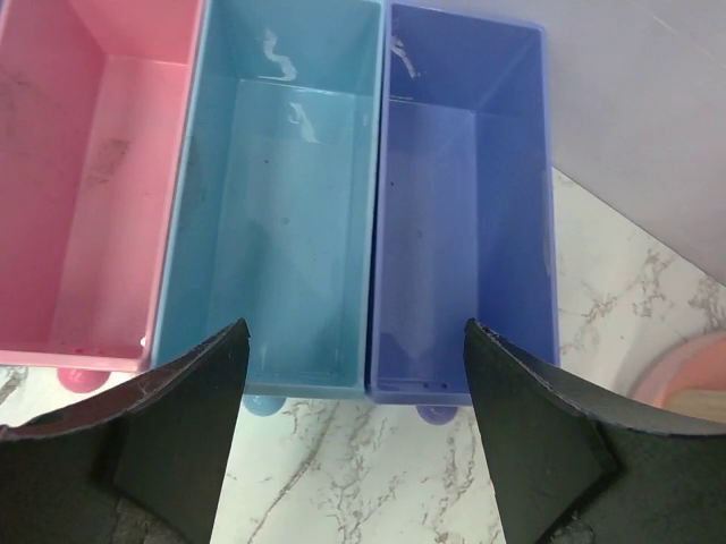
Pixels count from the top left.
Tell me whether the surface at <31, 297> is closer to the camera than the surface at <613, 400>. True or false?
False.
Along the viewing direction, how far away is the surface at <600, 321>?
Approximately 0.252 metres.
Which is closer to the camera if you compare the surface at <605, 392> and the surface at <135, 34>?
The surface at <605, 392>.
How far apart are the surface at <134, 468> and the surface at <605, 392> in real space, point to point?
Approximately 0.089 metres.
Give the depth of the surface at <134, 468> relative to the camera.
Approximately 0.074 metres.
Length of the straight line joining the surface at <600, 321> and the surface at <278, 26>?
Approximately 0.233 metres.
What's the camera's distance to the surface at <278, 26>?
Approximately 0.212 metres.
